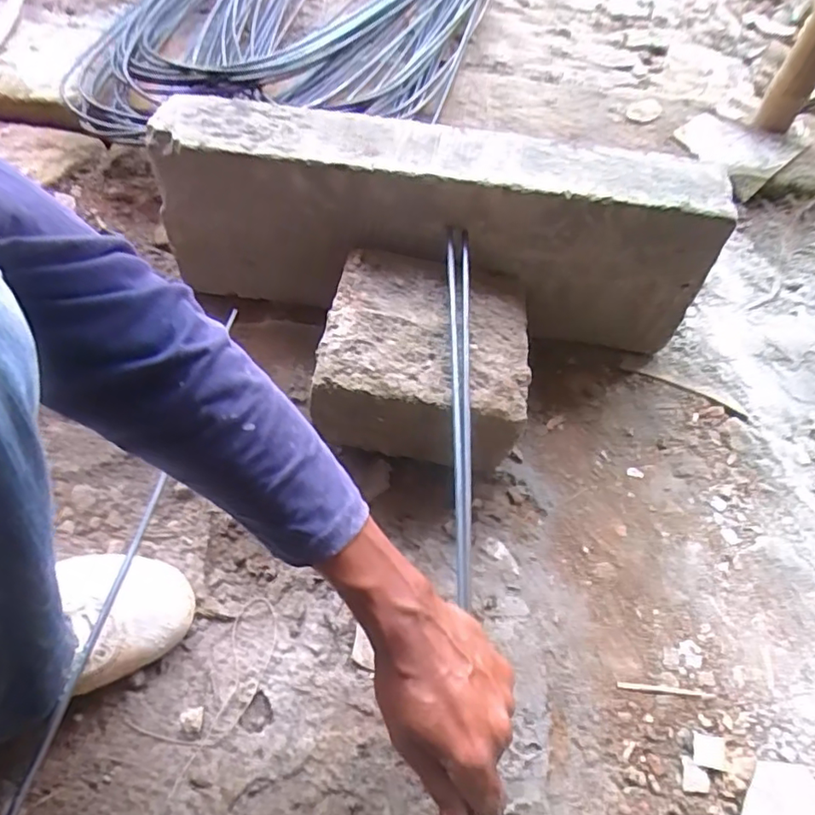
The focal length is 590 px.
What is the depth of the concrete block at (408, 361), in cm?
60.7
